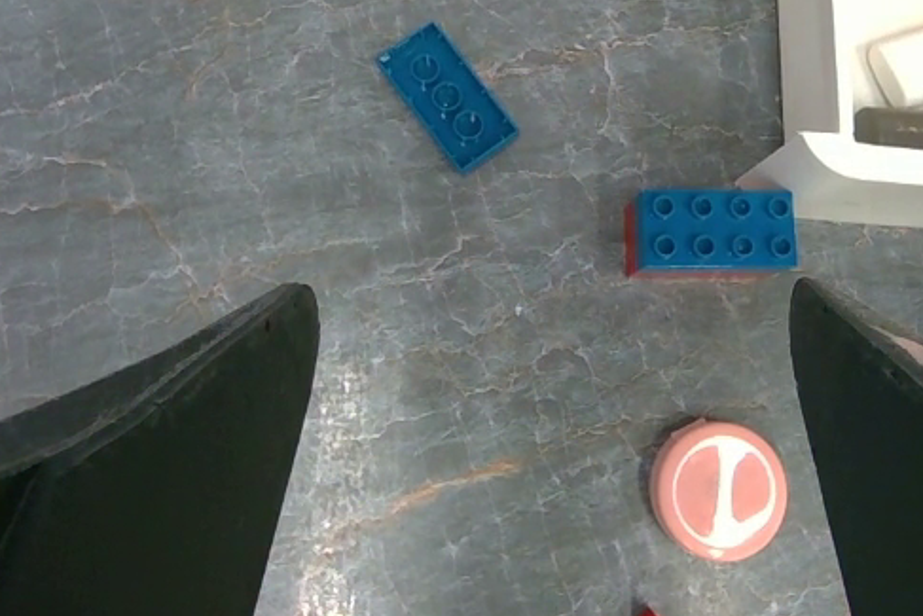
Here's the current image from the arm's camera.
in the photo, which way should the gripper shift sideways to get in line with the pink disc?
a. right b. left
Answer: a
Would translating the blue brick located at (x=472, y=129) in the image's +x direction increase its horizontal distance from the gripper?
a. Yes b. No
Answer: b
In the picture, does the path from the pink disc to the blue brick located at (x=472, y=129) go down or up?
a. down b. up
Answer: b
